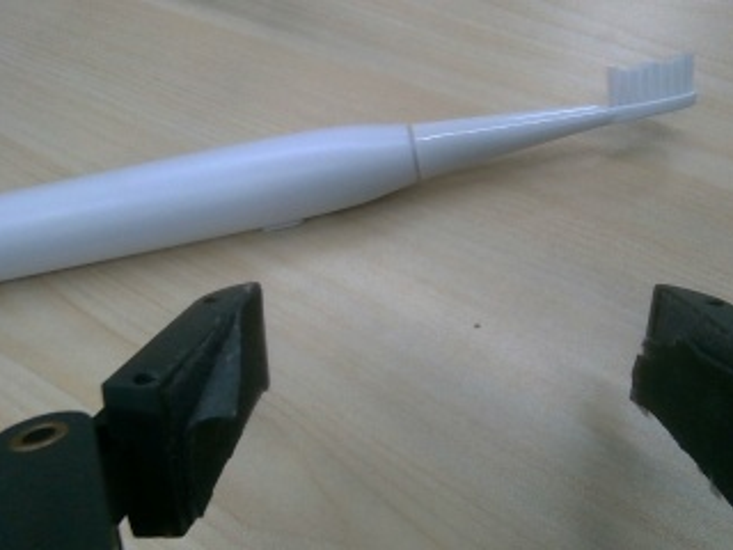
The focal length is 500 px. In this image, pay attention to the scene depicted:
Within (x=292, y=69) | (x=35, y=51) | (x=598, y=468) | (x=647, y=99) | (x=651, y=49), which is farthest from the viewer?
(x=35, y=51)

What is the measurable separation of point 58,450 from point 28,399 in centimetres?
11.1

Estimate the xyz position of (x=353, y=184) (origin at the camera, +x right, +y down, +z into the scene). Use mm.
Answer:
(-3, -26, 143)

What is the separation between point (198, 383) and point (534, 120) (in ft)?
0.375

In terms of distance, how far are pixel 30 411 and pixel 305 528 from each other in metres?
0.089

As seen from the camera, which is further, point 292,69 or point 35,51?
point 35,51

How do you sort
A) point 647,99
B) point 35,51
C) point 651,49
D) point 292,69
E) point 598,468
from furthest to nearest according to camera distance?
point 35,51, point 292,69, point 651,49, point 647,99, point 598,468

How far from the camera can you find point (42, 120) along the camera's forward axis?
0.673 feet

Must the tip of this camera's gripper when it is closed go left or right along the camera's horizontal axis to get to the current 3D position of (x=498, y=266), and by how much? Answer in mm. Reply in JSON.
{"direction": "right", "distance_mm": 19}

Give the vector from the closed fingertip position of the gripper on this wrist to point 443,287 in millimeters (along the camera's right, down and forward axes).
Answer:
(3, -3, 26)

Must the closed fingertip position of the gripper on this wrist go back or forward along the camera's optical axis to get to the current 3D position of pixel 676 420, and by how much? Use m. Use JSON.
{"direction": "back", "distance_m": 0.032}

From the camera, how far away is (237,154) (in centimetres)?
14.6

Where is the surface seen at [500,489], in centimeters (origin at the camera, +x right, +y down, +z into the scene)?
(3.1, 5.0, 11.3)

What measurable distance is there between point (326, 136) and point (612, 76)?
0.273 ft

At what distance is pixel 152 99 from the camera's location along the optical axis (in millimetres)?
197

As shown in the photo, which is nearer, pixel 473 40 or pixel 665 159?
pixel 665 159

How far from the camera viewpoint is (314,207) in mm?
149

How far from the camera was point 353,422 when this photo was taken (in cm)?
12.7

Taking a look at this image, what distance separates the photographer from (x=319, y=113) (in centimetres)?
17.6

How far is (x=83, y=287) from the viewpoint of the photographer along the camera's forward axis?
16.4 centimetres

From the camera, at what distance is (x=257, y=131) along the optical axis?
17.8 cm

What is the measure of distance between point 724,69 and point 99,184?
195 mm

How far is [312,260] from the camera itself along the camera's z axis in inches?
5.92

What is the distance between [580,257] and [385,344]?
58 mm

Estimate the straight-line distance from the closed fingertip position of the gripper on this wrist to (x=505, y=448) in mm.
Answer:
38

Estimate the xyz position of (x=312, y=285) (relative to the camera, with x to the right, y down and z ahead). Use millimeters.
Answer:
(-15, 3, 146)

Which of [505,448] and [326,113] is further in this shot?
[326,113]
